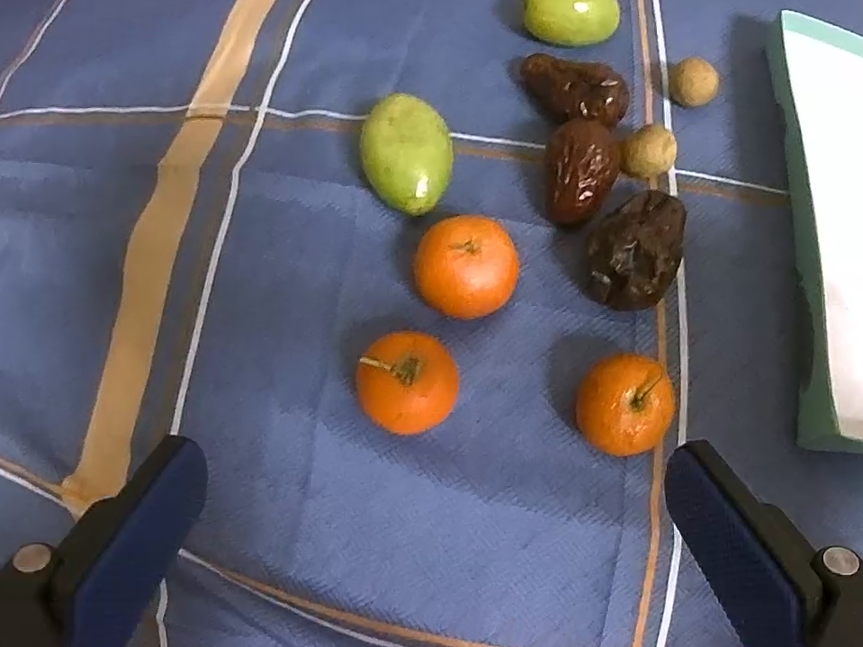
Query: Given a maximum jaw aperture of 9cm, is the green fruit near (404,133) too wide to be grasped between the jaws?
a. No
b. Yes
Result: a
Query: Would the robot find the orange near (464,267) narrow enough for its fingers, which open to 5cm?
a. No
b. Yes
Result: b
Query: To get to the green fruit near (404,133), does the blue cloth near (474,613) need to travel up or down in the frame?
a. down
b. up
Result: b
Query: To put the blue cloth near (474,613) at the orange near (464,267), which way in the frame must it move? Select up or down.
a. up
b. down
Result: a
